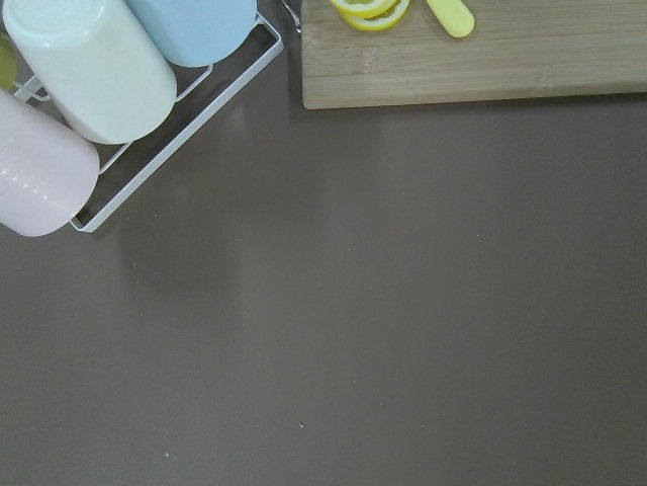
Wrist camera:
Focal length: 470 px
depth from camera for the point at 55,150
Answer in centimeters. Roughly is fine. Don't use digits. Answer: Twenty-eight centimetres
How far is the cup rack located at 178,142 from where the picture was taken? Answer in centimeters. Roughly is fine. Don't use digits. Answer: Thirty-nine centimetres
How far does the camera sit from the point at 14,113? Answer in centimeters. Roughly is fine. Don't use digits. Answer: Twenty-seven centimetres
